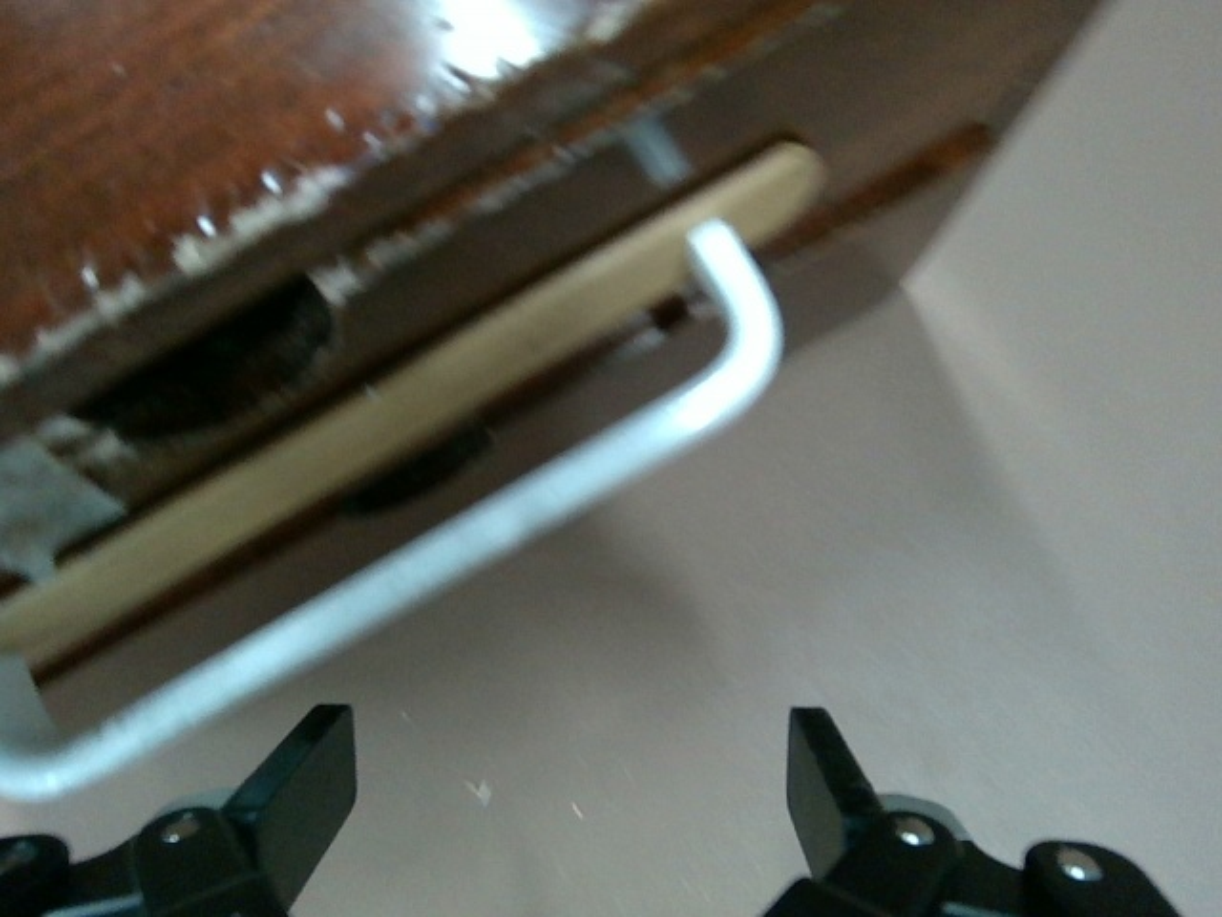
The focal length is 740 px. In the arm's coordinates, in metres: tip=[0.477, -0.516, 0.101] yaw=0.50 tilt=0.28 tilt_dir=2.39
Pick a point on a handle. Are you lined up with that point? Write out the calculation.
Handle: pixel (44, 765)
Spot straight below the gripper: (618, 687)
Gap right in the image ≈ -0.083 m
Gap up in the image ≈ 0.006 m, ignoring height (the point only appears below the landing spot because of the viewpoint)
Image right, in the arm's axes = (cos(yaw), sin(yaw)) = (cos(0.50), sin(0.50)) = (0.878, 0.479)
Image up, in the arm's axes = (-sin(yaw), cos(yaw)) = (-0.479, 0.878)
Move = gap right * image right + gap up * image up = -0.083 * (0.878, 0.479) + 0.006 * (-0.479, 0.878) = (-0.076, -0.034) m
Target = tip + move = (0.477, -0.516) + (-0.076, -0.034) = (0.401, -0.550) m
Length of the move = sqrt((-0.076)^2 + (-0.034)^2) = 0.083 m
Lined up (within 0.02 m)? 0.083 >= 0.02, so no
